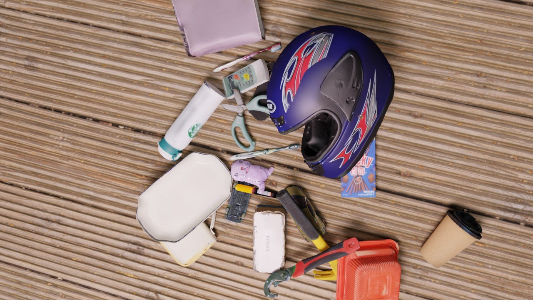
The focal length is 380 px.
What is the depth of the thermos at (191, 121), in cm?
99.6
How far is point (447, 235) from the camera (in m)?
0.878
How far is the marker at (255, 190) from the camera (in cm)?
99.9
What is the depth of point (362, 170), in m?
0.950
